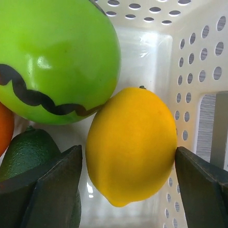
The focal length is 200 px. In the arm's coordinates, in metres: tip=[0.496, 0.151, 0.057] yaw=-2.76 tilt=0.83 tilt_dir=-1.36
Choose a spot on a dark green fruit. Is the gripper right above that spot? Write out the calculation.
Dark green fruit: pixel (25, 152)
Going straight down, the gripper lands at: (127, 150)
Error right in the image ≈ -0.068 m
Error up in the image ≈ 0.003 m
Image right, in the arm's axes = (cos(yaw), sin(yaw)) = (cos(-2.76), sin(-2.76)) = (-0.928, -0.372)
Image up, in the arm's axes = (-sin(yaw), cos(yaw)) = (0.372, -0.928)
Move = error right × image right + error up × image up = -0.068 × (-0.928, -0.372) + 0.003 × (0.372, -0.928) = (0.064, 0.023) m
New position = tip + move = (0.496, 0.151) + (0.064, 0.023) = (0.560, 0.174) m
Distance to move = √(0.064² + 0.023²) = 0.068 m
Lined up (within 0.02 m)? 0.068 ≥ 0.02, so no
